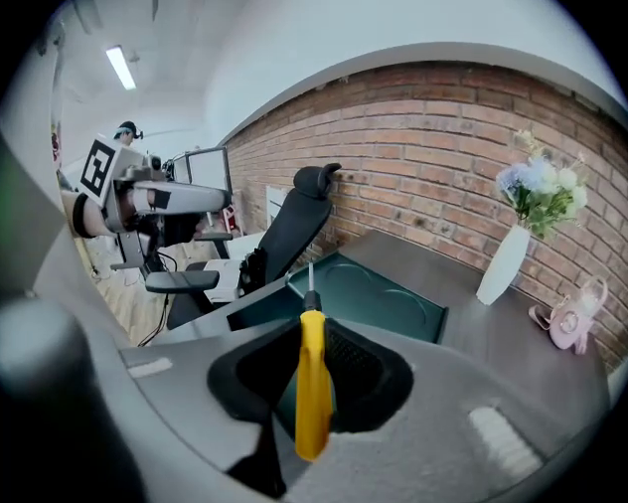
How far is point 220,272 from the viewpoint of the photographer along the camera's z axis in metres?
0.705

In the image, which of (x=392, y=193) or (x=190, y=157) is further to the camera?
(x=190, y=157)

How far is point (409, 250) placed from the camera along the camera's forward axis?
1.612ft

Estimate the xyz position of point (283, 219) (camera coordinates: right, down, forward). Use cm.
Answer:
(-16.4, -17.5, 79.1)

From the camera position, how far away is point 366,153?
21.22 inches

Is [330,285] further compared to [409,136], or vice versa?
[409,136]

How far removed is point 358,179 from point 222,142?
2.185 metres

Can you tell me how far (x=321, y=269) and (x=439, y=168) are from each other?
51.3 centimetres

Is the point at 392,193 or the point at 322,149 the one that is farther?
the point at 322,149

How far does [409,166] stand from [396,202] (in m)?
0.143

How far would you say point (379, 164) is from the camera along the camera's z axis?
52.1 centimetres

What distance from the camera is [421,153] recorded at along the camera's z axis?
393 mm

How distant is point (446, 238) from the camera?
43.3cm

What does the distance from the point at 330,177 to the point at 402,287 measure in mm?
547

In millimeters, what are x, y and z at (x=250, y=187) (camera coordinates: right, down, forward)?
(-706, -714, 1525)

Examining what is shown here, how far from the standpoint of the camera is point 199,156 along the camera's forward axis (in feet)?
3.364

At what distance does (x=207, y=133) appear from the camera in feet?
6.859
